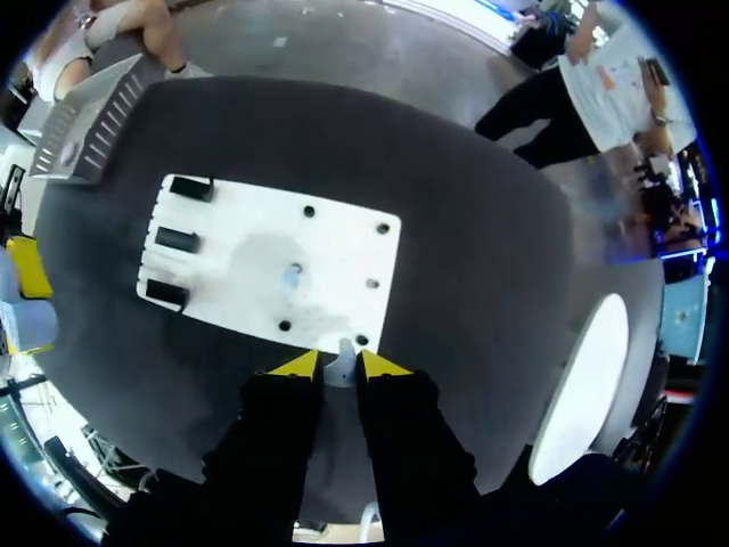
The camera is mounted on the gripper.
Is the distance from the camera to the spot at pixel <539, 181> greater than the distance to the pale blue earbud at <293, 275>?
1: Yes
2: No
1: Yes
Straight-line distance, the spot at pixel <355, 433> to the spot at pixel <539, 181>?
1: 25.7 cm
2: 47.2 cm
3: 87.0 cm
2: 47.2 cm
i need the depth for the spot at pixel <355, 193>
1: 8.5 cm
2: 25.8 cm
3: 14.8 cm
2: 25.8 cm
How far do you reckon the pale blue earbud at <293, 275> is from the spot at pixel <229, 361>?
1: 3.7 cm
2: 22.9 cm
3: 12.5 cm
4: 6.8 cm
3: 12.5 cm
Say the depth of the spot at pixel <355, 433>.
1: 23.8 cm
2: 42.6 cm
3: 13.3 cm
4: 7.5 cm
1: 23.8 cm
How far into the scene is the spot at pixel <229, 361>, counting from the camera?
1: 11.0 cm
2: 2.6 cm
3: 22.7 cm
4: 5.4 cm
3: 22.7 cm
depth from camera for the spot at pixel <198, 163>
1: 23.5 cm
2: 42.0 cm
1: 23.5 cm
